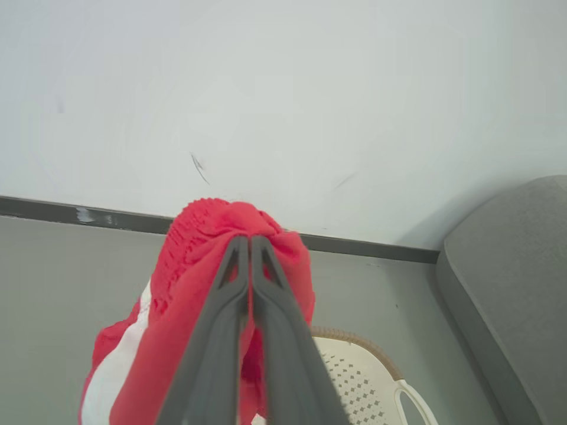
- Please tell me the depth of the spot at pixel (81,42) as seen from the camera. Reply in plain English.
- It's roughly 0.294 m from the lens.
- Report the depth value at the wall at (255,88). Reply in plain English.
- It's roughly 0.368 m from the lens.
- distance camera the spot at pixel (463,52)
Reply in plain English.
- That's 0.369 m.
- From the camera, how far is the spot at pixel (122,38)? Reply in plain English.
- 0.299 m from the camera.
